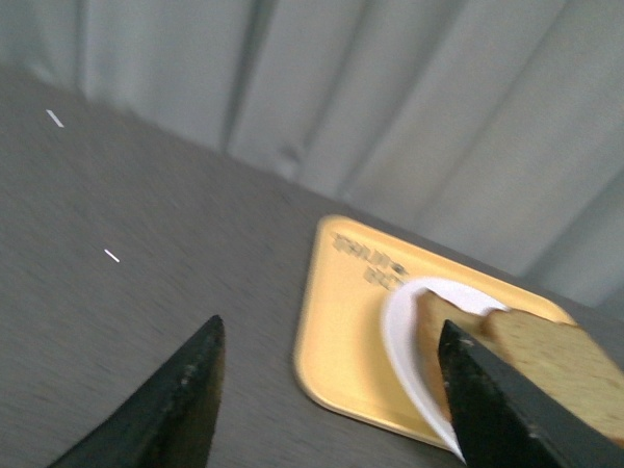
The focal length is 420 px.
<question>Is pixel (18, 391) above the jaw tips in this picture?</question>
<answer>No.</answer>
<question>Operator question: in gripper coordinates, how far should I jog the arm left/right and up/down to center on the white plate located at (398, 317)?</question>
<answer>Right by 8.3 cm, then down by 15.8 cm.</answer>
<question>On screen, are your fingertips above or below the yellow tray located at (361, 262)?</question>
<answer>Below.</answer>
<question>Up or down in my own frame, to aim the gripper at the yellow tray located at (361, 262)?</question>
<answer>Down.</answer>
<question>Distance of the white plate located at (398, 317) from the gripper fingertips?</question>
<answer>27.1 cm.</answer>
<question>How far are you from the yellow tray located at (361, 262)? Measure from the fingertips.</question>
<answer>36.2 cm.</answer>
